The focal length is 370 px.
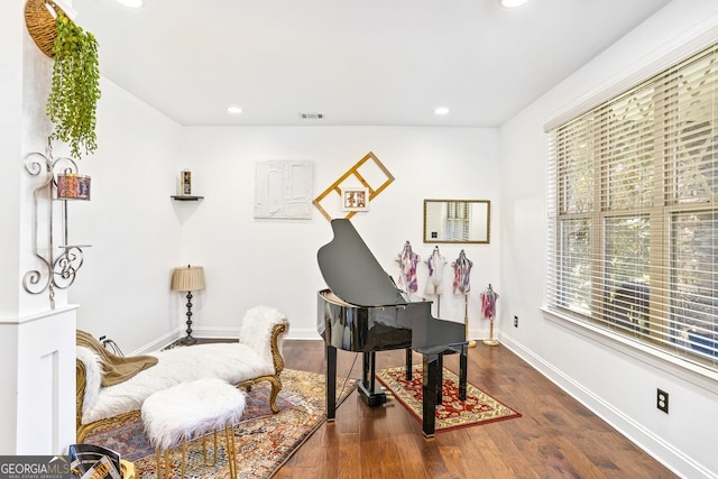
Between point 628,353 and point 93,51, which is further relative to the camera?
point 628,353

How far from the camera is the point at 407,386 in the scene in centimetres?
322

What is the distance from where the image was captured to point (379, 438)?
2.41 meters

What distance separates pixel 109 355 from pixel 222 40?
223 centimetres

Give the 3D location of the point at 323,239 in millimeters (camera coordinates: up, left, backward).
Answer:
(0, 445, -4633)

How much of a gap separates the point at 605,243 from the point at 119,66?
13.4ft

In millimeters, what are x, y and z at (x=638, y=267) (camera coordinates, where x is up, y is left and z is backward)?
(-185, -1849, -2430)

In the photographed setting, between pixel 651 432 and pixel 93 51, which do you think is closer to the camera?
pixel 93 51

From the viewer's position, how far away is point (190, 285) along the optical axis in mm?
4348

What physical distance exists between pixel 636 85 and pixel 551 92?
106 cm

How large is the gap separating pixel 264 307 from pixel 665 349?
2708mm

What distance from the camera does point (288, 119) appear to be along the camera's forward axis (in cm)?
435

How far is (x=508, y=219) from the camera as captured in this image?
4.39 meters

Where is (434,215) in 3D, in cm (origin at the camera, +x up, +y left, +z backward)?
(30, -96, -465)

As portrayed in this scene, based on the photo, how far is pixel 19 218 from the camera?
131cm

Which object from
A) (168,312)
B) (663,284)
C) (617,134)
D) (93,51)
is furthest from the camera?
(168,312)

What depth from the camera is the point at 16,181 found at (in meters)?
1.31

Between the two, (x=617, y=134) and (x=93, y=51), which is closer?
(x=93, y=51)

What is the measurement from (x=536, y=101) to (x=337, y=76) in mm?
2043

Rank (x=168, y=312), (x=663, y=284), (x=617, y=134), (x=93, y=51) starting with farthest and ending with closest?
(x=168, y=312) → (x=617, y=134) → (x=663, y=284) → (x=93, y=51)

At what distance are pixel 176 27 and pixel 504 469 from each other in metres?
3.37

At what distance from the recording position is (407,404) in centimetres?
287

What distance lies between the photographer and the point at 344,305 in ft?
7.73
